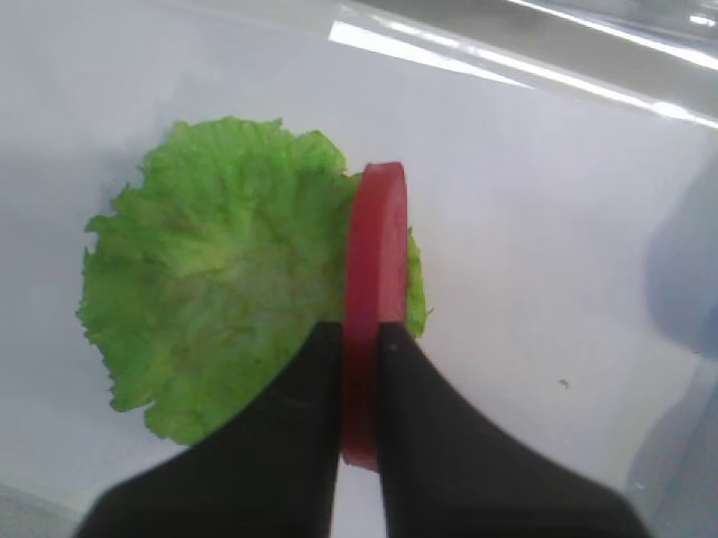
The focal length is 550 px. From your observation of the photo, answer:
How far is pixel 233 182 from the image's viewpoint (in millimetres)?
216

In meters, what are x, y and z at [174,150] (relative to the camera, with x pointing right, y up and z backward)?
(-0.072, 0.039, -0.211)

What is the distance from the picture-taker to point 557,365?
0.686 feet

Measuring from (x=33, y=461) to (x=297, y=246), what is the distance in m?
0.148

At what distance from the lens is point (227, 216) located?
21.6 centimetres

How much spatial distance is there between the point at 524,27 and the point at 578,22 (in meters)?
0.018

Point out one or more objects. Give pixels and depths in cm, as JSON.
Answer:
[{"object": "tomato slice", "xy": [375, 280], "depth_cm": 11.2}]

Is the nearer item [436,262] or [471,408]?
[471,408]

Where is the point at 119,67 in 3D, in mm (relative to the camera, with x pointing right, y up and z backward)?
(-90, 69, -206)

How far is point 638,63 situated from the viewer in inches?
7.51

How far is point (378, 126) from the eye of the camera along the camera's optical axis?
200 millimetres

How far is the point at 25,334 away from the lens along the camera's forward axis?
0.225 m

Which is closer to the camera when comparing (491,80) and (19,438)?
(491,80)

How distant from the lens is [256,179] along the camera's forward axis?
0.214 metres

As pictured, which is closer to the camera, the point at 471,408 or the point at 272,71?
the point at 471,408

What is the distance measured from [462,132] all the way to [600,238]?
63 mm

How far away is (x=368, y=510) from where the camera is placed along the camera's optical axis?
0.224 m

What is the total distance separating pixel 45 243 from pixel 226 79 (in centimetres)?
9.8
